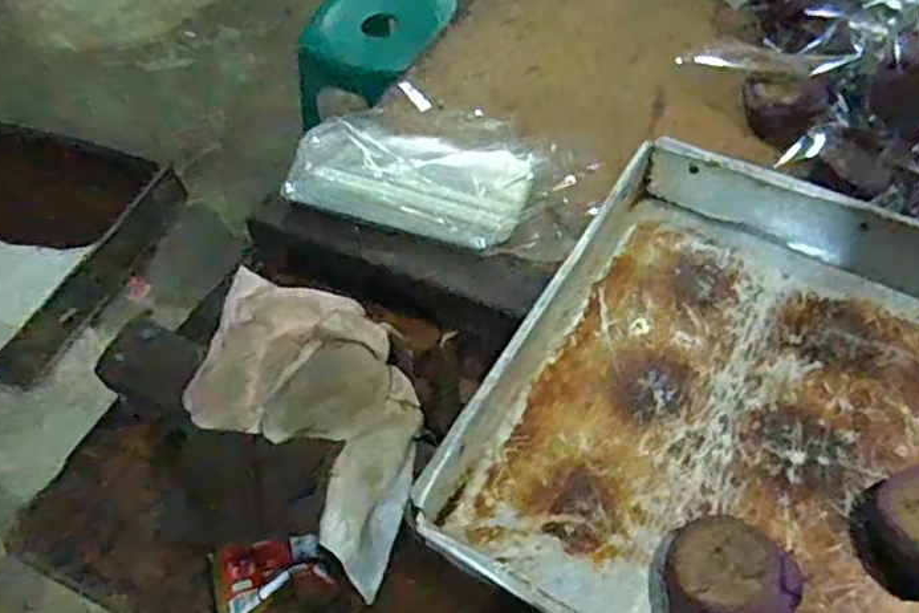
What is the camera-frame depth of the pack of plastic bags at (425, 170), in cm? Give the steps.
Edges: (301, 138), (529, 196)
True size across the line of sight ≈ 21.7 cm
Apparent size = √((529 - 301)² + (196 - 138)²) = 235 px
Focal length ≈ 750 px
Depth = focal length · true size / apparent size = 750 · 21.7 / 235 = 69.3 cm
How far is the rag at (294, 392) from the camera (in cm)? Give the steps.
Edges: (241, 267), (368, 603)
True size across the line of sight ≈ 26.7 cm
Apparent size = √((368 - 241)² + (603 - 267)²) = 359 px
Depth = focal length · true size / apparent size = 750 · 26.7 / 359 = 55.8 cm
